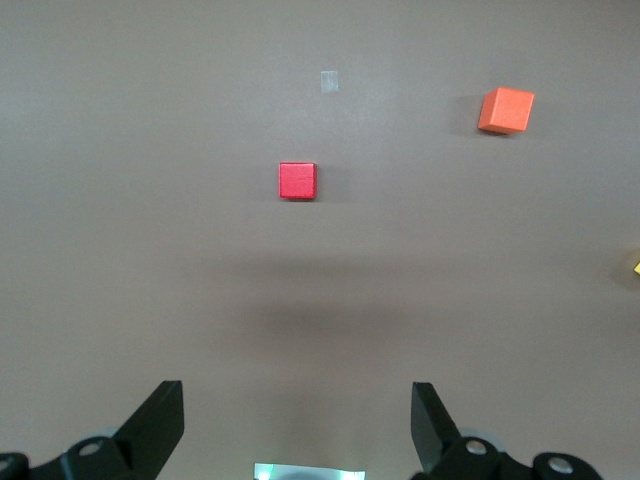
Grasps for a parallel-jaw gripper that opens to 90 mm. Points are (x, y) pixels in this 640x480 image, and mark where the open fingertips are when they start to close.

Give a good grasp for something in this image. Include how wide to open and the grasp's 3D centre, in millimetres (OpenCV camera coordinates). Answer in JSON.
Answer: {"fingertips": [[274, 180], [322, 180]], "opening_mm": 69, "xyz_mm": [-36, -93, 565]}

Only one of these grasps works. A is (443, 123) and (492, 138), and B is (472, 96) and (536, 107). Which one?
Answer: B

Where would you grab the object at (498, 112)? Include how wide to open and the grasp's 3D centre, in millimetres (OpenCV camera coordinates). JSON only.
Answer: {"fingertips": [[479, 134], [522, 87]], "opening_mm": 83, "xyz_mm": [247, -185, 535]}

